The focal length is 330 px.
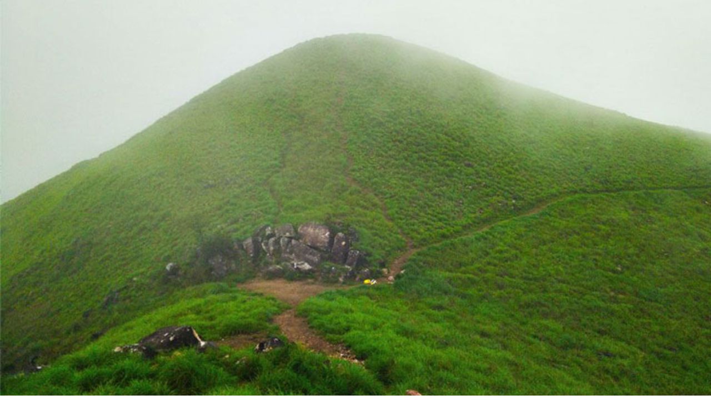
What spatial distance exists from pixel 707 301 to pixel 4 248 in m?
59.3

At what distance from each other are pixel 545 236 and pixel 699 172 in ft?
92.4

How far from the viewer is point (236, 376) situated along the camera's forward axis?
8617mm

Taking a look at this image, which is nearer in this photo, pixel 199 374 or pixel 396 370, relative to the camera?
pixel 199 374

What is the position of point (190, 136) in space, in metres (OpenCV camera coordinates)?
(-21.46, -8.29, 43.12)

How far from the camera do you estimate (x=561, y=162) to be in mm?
39812

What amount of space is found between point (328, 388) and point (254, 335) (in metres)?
5.73

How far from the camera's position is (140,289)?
2270 centimetres

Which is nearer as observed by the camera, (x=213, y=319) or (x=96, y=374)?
(x=96, y=374)

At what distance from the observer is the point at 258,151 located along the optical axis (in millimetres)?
37531

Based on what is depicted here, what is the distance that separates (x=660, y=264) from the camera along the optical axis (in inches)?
923

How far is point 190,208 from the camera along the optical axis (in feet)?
99.0

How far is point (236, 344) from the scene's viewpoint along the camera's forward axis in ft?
39.9

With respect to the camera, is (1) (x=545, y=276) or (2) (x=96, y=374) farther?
(1) (x=545, y=276)

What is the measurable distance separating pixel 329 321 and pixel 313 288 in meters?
5.82

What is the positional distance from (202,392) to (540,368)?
41.7 ft

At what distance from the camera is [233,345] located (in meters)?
11.9

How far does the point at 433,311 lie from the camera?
17.6 meters

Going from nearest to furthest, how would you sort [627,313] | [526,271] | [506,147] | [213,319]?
1. [213,319]
2. [627,313]
3. [526,271]
4. [506,147]

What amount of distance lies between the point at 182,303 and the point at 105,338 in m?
3.61

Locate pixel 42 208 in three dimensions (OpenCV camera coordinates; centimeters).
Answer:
(-3745, 96, 3959)

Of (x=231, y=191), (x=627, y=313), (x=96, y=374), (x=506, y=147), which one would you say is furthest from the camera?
(x=506, y=147)

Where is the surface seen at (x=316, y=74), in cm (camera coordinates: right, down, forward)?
(-652, -2093, 5506)
